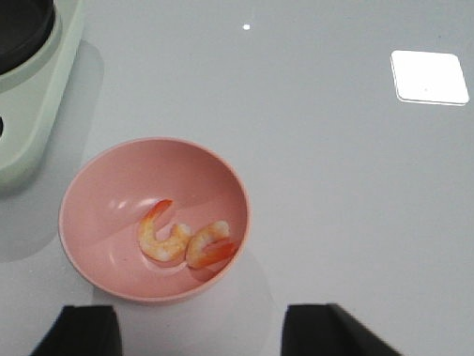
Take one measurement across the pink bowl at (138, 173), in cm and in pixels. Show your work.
Real size ≈ 13.3 cm
Edges: (59, 220), (249, 220)
Apparent size = 249 - 59 = 190 px
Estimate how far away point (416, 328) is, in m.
0.346
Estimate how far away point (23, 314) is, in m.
0.351
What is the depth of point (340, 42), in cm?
51.3
